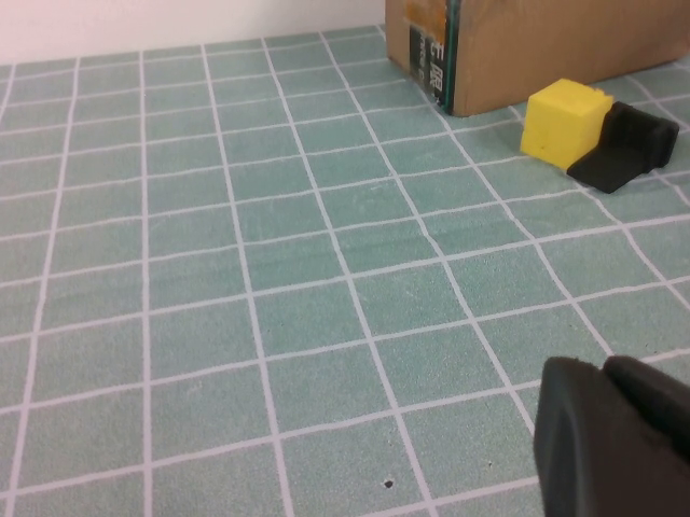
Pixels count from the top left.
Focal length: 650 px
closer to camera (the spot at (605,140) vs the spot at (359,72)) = the spot at (605,140)
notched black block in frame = yes
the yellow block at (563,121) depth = 38.1 cm
